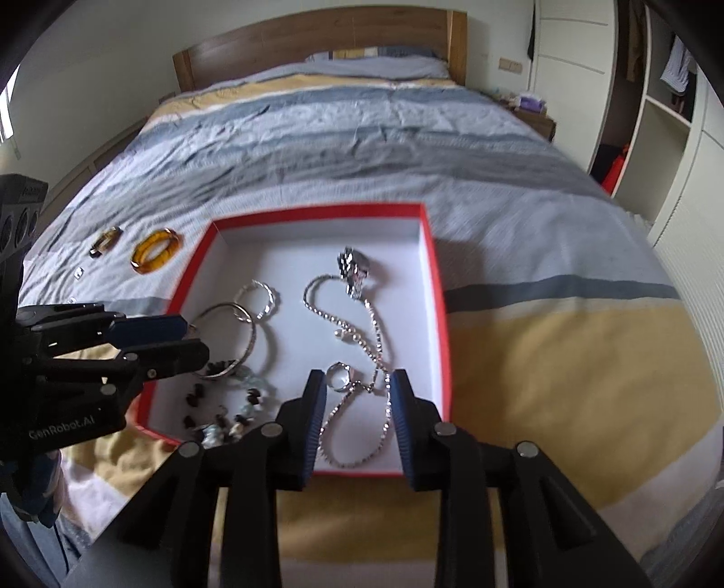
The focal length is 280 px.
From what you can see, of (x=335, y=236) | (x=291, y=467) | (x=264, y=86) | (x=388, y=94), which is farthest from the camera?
(x=264, y=86)

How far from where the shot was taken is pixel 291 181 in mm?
345

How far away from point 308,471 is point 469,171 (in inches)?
15.62

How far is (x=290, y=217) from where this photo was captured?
0.797ft

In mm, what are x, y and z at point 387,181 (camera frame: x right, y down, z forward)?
(37, -151, 316)

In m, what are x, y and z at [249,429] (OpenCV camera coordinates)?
(-0.073, 0.084, 0.164)

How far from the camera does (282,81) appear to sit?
3.167ft

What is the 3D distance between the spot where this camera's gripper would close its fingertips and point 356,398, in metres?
0.053

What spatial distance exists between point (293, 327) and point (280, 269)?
0.062 meters

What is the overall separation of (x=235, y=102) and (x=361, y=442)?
4.542ft

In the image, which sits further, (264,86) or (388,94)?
(264,86)

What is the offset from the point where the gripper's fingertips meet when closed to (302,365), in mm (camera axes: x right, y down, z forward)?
(-40, 7, 62)

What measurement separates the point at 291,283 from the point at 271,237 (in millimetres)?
61

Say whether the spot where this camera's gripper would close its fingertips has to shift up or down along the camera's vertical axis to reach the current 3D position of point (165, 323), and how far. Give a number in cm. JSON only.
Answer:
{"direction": "up", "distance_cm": 2.5}

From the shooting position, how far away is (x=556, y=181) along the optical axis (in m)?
0.333

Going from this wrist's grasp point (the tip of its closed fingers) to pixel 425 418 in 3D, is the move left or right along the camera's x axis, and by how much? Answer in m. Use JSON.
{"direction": "right", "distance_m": 0.021}

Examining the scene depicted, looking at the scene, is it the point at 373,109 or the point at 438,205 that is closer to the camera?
the point at 438,205

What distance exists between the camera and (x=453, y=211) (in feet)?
0.904

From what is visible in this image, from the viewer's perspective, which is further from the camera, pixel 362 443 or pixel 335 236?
pixel 335 236

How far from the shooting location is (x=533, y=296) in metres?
0.198

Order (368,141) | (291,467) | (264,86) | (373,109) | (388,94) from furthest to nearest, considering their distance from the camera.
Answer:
(264,86) > (388,94) > (373,109) > (368,141) > (291,467)

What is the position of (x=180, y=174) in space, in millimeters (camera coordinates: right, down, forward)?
(-362, -266, 439)

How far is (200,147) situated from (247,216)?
20.61 inches

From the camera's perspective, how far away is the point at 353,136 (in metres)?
0.452

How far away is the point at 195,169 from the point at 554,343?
0.630 m

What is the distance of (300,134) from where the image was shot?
495 mm

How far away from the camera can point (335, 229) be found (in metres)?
0.249
